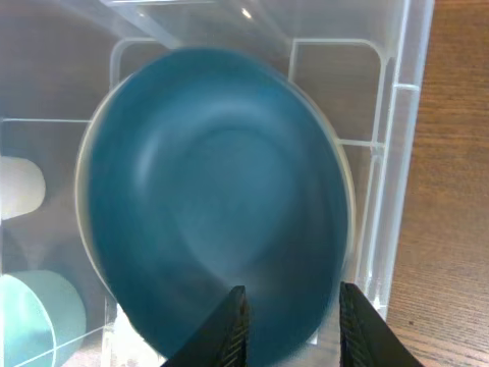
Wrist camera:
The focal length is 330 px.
<question>Which is farther from the fingertips of the gripper in this image, the blue bowl @ x=214, y=202 or the green cup @ x=26, y=317?
(A) the green cup
(B) the blue bowl</question>
<answer>A</answer>
<question>In screen terms, is the container @ x=54, y=50 up or down from the green cup @ x=26, y=317?
(A) up
(B) down</question>
<answer>A</answer>
<question>Should the gripper translate right or left in the image frame to increase separation from the container @ x=54, y=50?
(A) left
(B) right</question>
<answer>B</answer>
